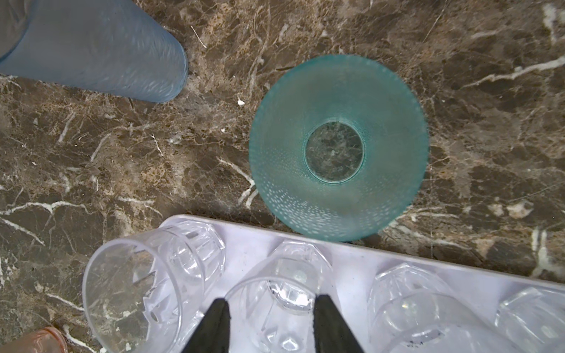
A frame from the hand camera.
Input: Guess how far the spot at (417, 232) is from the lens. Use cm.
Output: 21.7cm
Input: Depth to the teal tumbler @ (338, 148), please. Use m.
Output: 0.225m
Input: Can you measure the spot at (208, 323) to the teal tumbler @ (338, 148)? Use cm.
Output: 17.7cm
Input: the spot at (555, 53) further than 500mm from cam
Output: no
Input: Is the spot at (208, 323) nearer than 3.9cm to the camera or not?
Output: no
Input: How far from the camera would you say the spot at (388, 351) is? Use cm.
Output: 13.7cm
